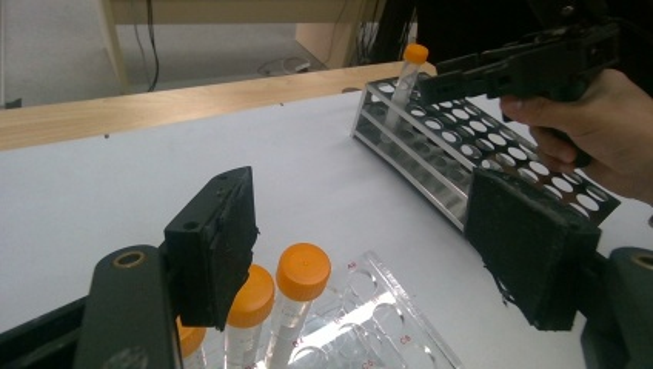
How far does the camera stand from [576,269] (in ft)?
0.222

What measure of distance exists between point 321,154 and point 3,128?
327mm

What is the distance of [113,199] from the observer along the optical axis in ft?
0.917

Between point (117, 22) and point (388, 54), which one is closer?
point (117, 22)

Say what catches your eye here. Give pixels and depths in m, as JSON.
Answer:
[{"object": "orange-capped tubes", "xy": [296, 295], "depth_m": 0.131}]

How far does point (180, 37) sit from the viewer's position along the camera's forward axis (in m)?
2.074

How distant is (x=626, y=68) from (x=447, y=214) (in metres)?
0.940

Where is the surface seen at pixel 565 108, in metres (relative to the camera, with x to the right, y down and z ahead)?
(0.179, -0.057, 0.247)

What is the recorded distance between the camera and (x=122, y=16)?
126.7cm

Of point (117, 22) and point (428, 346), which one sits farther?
point (117, 22)

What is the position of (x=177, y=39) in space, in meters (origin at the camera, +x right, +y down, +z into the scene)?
(-0.918, -0.901, 2.053)

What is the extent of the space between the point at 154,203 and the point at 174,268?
24.3 centimetres

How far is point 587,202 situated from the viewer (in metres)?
0.281

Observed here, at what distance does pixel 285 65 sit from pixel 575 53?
200.2 cm

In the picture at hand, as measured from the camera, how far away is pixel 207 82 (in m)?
1.756

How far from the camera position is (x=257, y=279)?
4.78 inches

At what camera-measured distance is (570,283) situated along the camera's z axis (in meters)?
0.069

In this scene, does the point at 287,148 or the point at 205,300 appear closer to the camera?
the point at 205,300
